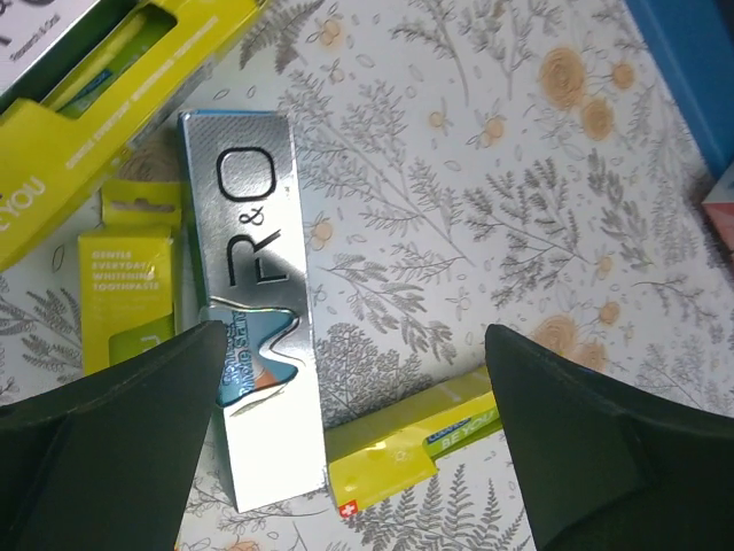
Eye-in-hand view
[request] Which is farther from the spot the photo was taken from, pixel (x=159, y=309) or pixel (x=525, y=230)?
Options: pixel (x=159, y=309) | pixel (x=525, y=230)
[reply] pixel (x=525, y=230)
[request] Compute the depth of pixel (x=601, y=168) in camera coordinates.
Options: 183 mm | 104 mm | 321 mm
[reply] 321 mm
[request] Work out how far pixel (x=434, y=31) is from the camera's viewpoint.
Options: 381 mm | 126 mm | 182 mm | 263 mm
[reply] 263 mm
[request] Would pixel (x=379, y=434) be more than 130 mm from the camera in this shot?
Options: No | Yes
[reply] Yes
